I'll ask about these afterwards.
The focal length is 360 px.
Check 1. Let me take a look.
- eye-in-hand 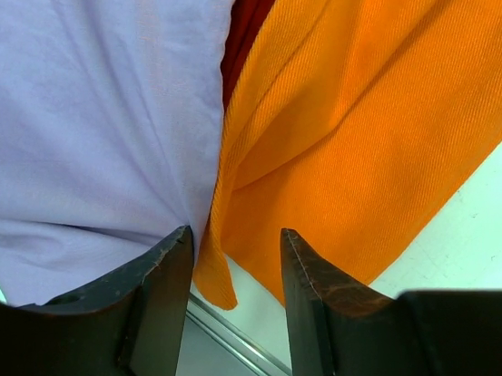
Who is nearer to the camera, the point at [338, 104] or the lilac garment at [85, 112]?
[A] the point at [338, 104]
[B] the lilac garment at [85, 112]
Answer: [B]
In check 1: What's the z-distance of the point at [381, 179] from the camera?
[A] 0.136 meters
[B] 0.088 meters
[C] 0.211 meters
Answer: [C]
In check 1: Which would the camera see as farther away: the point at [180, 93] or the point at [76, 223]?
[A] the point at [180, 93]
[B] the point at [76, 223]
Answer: [B]
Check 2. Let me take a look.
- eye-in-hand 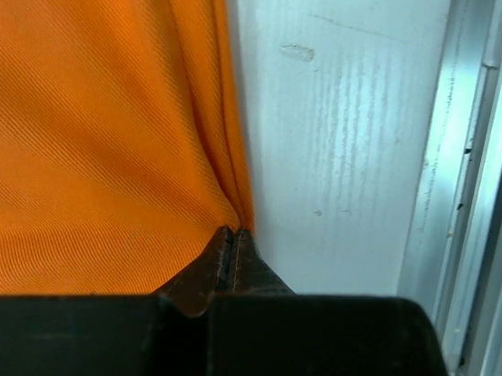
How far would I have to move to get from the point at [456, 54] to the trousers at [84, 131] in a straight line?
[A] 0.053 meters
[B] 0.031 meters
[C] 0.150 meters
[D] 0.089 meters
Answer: [C]
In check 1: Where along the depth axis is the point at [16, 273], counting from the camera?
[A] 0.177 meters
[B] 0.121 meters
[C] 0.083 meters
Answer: [A]
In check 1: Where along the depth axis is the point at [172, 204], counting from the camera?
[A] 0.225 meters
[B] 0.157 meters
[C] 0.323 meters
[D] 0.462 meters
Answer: [B]
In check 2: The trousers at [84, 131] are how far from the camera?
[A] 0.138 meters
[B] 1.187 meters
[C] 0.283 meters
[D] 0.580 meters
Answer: [A]
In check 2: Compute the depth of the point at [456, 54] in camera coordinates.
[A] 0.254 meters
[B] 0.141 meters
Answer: [B]
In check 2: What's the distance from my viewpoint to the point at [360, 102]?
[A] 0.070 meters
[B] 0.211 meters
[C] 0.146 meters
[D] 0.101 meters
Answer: [C]
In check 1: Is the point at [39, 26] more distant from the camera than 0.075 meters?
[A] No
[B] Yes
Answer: [B]
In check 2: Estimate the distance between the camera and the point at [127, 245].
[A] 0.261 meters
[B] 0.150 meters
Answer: [B]
